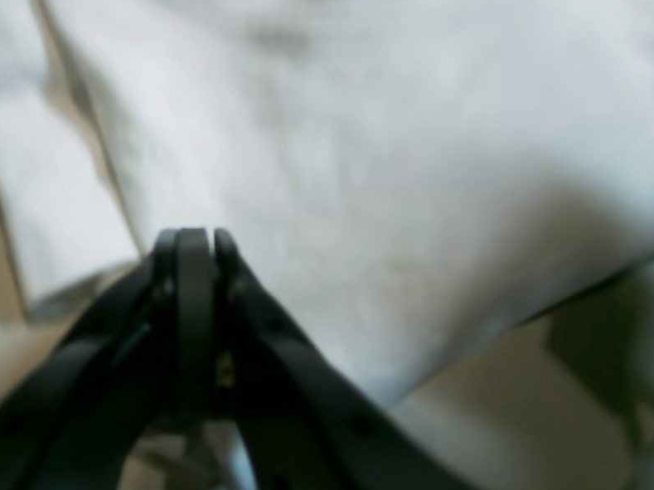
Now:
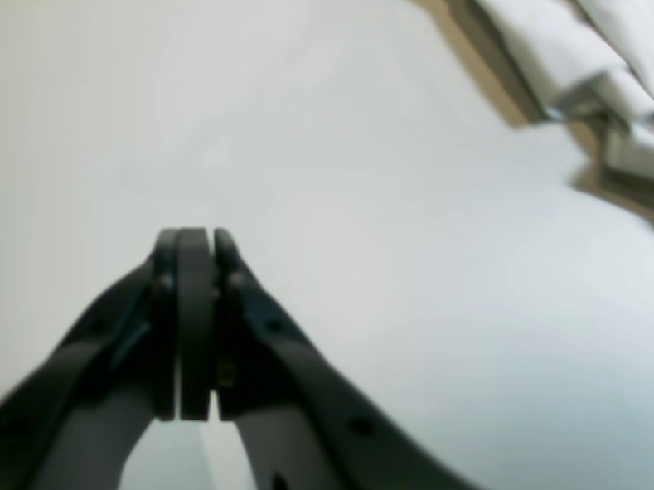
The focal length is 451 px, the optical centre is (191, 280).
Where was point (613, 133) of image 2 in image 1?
hidden
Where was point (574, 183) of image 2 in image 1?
hidden
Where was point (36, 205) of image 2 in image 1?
out of view
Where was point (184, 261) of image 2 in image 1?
on the gripper
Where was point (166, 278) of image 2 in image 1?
on the gripper
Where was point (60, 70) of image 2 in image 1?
out of view
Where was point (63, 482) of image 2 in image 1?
on the gripper
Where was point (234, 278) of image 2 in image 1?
on the gripper
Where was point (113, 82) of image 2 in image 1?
out of view
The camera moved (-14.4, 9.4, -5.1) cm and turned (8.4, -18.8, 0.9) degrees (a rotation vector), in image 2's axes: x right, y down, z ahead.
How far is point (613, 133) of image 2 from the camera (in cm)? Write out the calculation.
Same point in image 1: hidden, so can't triangulate
Estimated depth ≈ 17.7 cm
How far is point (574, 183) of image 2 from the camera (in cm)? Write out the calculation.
Same point in image 1: hidden, so can't triangulate
Estimated depth ≈ 17.3 cm
